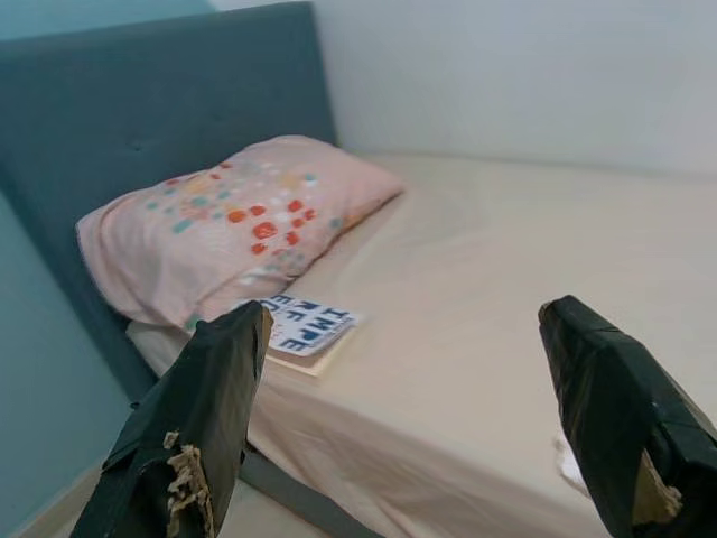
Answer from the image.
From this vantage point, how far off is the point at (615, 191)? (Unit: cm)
Approx. 92cm.
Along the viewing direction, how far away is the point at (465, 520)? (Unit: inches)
Approx. 20in.
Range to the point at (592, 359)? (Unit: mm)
Approx. 82mm.
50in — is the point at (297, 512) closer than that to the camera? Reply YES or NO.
YES.
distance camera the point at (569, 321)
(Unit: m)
Approx. 0.09m.
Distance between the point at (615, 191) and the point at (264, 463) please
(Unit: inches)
Approx. 34in.
